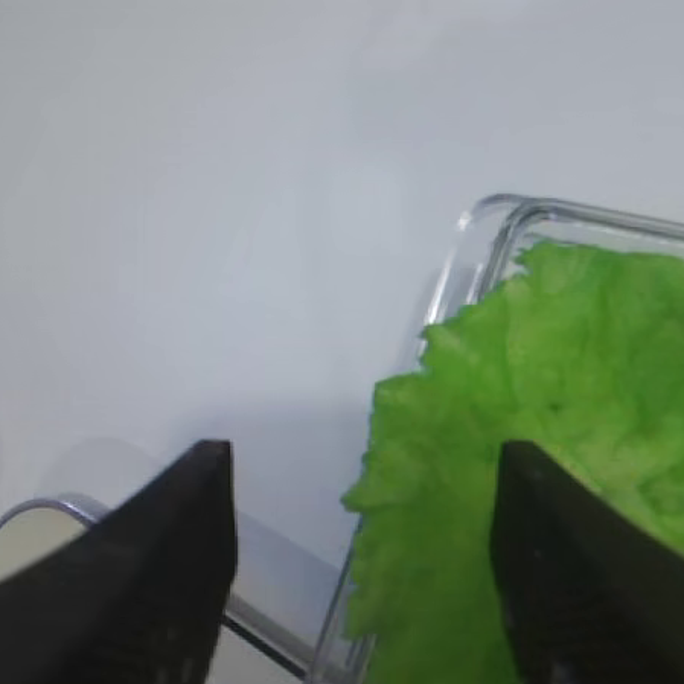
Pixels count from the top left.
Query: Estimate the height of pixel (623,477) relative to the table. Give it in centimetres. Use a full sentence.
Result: Relative to the table, the height of pixel (623,477) is 4.6 centimetres.
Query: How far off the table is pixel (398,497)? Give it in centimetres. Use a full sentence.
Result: Relative to the table, the height of pixel (398,497) is 7.8 centimetres.
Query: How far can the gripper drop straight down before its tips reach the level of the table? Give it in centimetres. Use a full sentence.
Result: The tool tip's height over the table is 10.4 centimetres.
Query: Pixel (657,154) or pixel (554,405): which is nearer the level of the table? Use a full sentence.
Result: The one that's lower is pixel (657,154).
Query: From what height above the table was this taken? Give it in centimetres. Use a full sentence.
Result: The camera is 21.9 centimetres above the table.
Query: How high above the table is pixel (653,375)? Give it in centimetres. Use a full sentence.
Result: Pixel (653,375) is 5.1 centimetres above the table.
